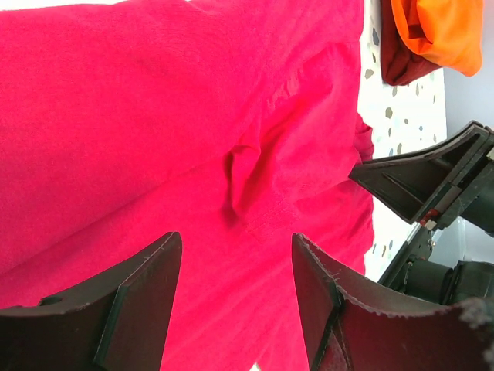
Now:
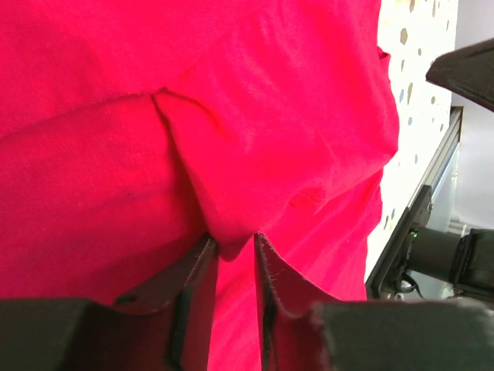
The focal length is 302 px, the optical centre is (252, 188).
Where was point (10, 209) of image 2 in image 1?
[170, 207]
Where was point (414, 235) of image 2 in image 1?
[411, 264]
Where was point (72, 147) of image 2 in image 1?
[194, 183]
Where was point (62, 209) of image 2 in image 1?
[186, 210]
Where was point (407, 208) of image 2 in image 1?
[406, 242]
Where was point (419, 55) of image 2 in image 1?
[406, 123]
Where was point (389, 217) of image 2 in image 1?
[387, 247]
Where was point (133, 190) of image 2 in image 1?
[214, 204]
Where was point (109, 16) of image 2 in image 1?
[214, 130]
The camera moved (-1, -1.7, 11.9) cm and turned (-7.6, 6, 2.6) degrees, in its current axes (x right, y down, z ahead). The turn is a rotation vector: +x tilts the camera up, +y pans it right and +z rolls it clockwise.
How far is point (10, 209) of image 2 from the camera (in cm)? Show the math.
In image 1: (170, 207)
Lens distortion: small
Without the rotation = (170, 207) rotated by (7.6, -6, -2.6) degrees = (135, 171)
Parallax in x = 135 − 10 = 125 px
Pixels from centre = 135 − 252 = -117 px
Depth = (focal length × move right − pixels from centre × move ahead) / parallax = (302 × (-1) − (-117) × 11.9) / 125 = (-302 − (-1392.3)) / 125 = 1090.3 / 125 = 8.7 cm
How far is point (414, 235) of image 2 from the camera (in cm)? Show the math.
In image 1: (411, 264)
Lens distortion: small
Without the rotation = (411, 264) rotated by (7.6, -6, -2.6) degrees = (372, 214)
Parallax in x = 372 − 414 = -42 px
Pixels from centre = 372 − 252 = 120 px
Depth = (focal length × move right − pixels from centre × move ahead) / parallax = (302 × (-1) − 120 × 11.9) / (-42) = (-302 − 1428) / (-42) = -1730 / (-42) = 41.2 cm
